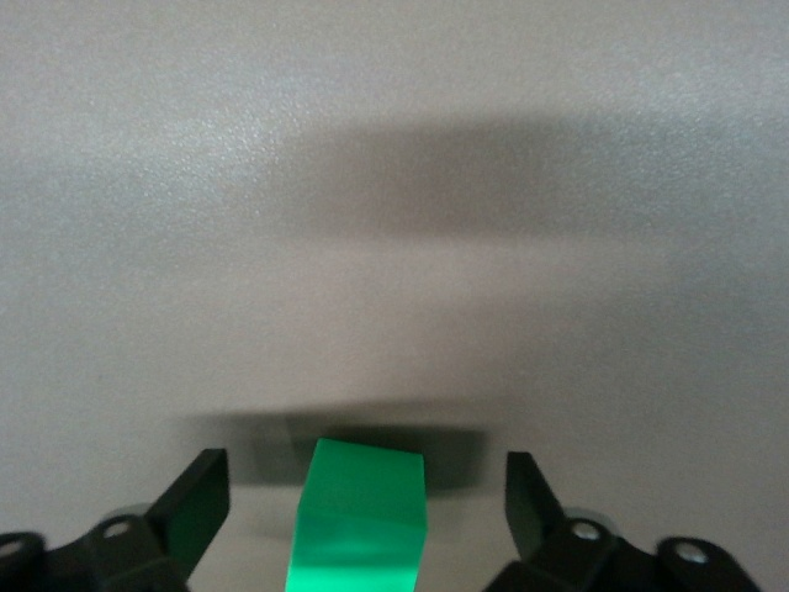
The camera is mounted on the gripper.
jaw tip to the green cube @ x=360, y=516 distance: 4.0 centimetres.
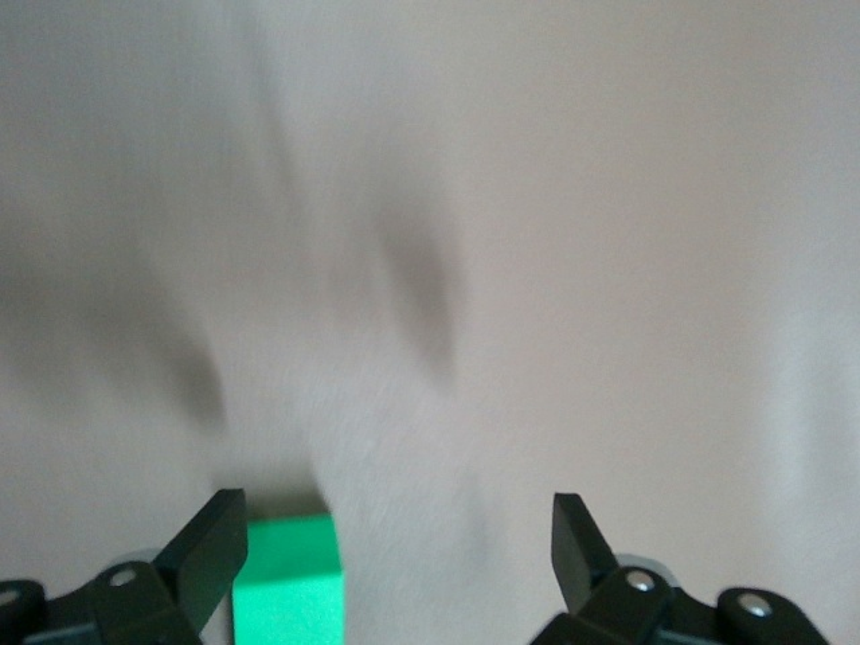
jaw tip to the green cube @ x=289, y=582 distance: 4.2 centimetres.
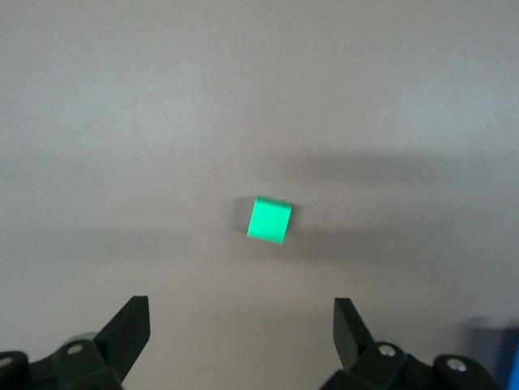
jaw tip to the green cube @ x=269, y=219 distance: 13.6 centimetres.
